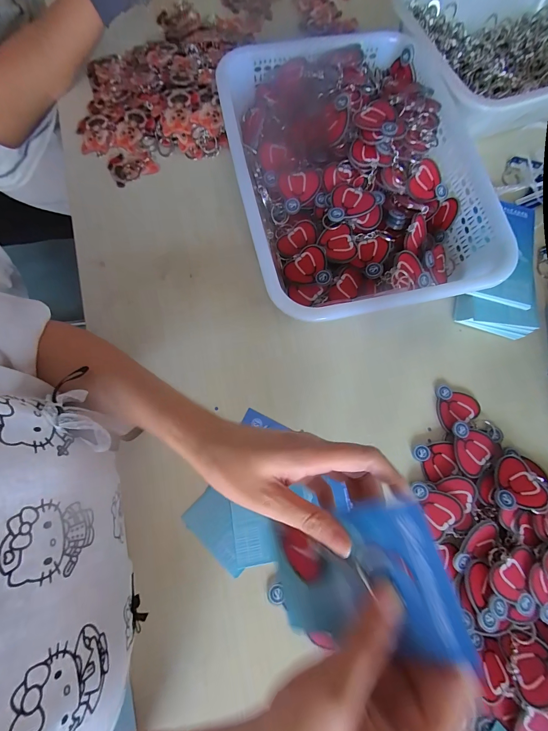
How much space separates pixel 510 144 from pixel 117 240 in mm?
574

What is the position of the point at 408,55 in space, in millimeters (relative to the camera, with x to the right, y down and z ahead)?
(168, -386, 381)

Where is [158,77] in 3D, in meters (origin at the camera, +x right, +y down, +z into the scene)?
(-0.158, -0.394, 0.418)

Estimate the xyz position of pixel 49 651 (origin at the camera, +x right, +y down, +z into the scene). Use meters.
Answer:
(-0.124, 0.158, 0.169)

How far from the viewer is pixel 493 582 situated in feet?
0.944

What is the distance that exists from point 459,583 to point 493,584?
0.029 metres

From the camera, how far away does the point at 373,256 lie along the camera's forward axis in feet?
1.132

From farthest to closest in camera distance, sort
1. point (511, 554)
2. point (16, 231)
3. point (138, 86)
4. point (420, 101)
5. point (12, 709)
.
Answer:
point (16, 231), point (138, 86), point (420, 101), point (511, 554), point (12, 709)

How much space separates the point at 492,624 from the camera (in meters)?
0.285

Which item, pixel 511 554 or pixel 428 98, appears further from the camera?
pixel 428 98

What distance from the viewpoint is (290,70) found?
14.99 inches

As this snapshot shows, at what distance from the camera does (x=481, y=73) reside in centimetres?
40.8

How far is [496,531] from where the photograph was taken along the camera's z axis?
30.8 centimetres

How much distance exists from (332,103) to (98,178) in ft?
1.040

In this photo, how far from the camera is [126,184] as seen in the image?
409 mm

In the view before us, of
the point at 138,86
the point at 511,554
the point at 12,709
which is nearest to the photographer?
the point at 12,709

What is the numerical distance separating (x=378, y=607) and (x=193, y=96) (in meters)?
0.570

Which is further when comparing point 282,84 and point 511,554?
point 282,84

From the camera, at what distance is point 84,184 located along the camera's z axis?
412mm

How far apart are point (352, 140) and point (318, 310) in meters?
0.230

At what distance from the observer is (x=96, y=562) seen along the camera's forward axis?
8.40 inches

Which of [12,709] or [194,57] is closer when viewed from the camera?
[12,709]

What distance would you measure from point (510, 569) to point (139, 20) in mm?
814
